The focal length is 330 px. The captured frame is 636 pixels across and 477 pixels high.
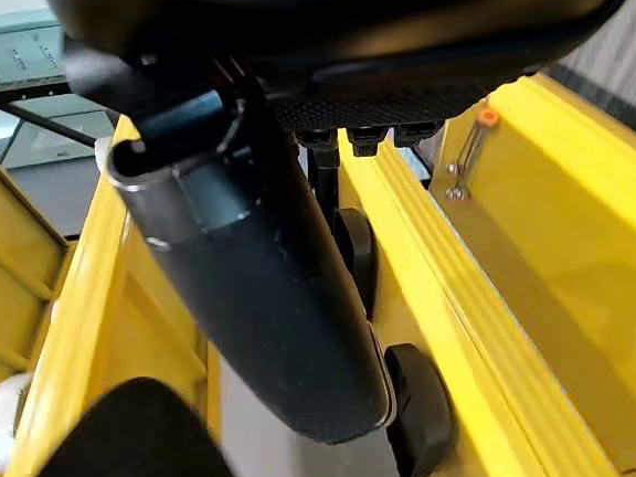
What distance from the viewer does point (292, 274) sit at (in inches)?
2.28

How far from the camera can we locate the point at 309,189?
73mm

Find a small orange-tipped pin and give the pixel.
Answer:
(469, 152)

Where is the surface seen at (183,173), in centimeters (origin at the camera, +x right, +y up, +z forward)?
(-1.9, 0.9, 4.8)

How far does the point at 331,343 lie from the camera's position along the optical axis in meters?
0.07

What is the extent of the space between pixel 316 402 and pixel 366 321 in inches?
0.86

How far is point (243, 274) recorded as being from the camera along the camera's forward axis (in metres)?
0.06

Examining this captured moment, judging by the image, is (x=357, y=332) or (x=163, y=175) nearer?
(x=163, y=175)

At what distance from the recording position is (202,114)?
0.05 m

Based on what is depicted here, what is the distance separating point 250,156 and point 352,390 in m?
0.06

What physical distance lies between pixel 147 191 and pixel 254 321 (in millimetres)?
28

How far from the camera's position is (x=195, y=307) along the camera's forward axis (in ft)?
0.20

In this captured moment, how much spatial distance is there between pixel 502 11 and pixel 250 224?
1.78 inches

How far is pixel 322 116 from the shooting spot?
6.2 centimetres

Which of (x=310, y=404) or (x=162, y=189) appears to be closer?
(x=162, y=189)

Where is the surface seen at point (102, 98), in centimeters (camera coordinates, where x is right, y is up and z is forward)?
(-3.0, 1.9, 4.8)

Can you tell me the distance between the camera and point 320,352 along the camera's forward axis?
0.223 ft
